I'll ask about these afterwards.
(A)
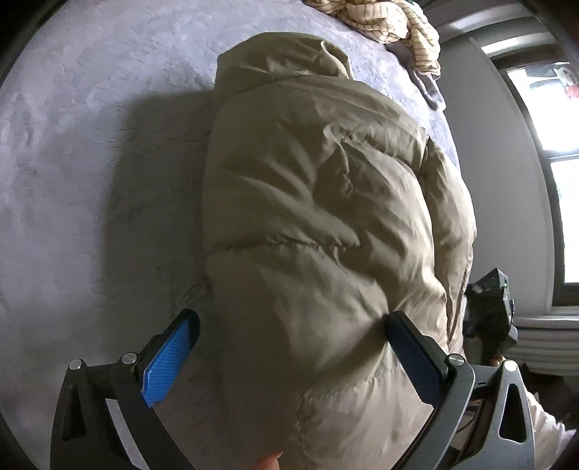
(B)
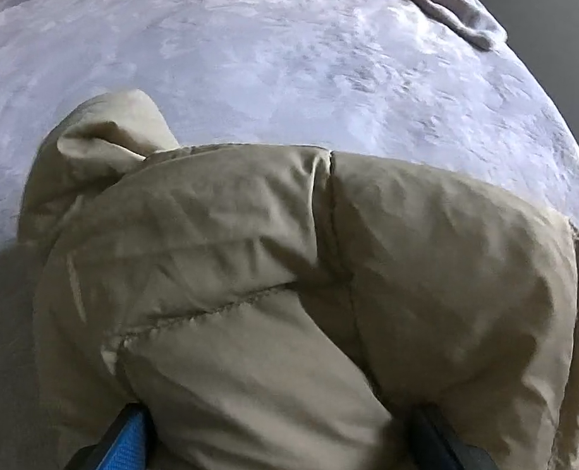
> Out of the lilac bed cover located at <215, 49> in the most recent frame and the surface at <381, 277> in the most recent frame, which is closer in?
The surface at <381, 277> in the most recent frame is nearer.
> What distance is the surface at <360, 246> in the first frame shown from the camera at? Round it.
That's 10 centimetres.
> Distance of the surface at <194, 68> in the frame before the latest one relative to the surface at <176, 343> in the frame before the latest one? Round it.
It's about 24 centimetres.
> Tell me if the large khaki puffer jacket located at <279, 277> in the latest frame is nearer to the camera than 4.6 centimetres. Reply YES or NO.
NO.
